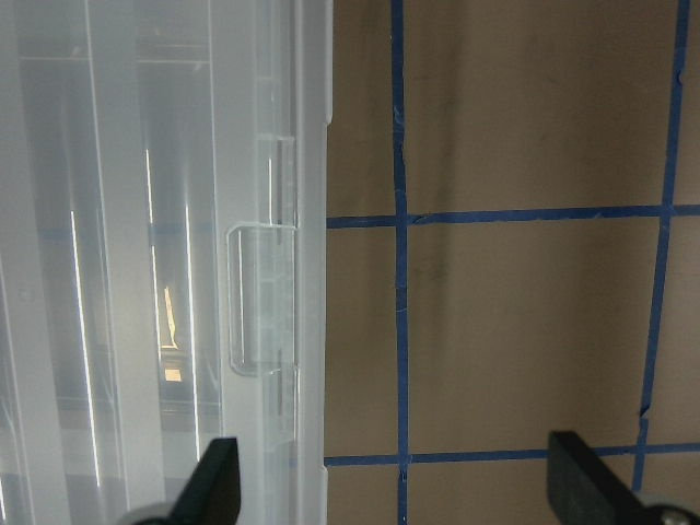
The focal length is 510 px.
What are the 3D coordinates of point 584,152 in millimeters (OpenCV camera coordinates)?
(201, -95, 440)

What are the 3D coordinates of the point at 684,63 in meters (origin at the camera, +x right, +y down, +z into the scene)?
(0.279, -0.167, 0.425)

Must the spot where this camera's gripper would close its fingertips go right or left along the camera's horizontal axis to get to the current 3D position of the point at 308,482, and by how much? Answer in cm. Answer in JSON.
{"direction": "left", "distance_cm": 4.1}

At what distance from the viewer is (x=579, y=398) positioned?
49.2 centimetres

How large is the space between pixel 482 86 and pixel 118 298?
1.204ft

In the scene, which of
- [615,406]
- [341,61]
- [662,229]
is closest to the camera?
[341,61]

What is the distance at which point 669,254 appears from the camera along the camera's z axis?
461mm

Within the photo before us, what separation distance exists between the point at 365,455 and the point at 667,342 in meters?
0.308

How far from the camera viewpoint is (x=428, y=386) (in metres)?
0.487

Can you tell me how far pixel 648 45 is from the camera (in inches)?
16.58

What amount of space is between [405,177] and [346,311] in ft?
0.434

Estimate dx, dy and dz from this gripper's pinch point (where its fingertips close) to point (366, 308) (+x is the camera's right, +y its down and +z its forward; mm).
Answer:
(2, -15, 309)

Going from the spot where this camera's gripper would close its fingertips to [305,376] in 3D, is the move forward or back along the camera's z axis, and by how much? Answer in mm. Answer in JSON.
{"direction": "forward", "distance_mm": 160}

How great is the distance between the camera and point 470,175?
0.443 metres

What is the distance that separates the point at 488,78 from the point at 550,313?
21.8 centimetres

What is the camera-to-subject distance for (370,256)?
458 mm

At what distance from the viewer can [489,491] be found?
20.22 inches

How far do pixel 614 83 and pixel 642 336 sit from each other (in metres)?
0.232

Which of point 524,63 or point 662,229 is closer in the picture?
point 524,63

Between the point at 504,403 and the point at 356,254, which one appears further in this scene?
the point at 504,403

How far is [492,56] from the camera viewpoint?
1.384 ft

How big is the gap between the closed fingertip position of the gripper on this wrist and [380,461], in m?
0.371

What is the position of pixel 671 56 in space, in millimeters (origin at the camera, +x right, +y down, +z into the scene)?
(267, -173, 423)

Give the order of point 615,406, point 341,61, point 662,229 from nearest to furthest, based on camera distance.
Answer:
point 341,61 → point 662,229 → point 615,406

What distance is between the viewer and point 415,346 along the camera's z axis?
1.568 ft

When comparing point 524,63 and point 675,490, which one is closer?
point 524,63

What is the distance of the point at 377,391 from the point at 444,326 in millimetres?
89
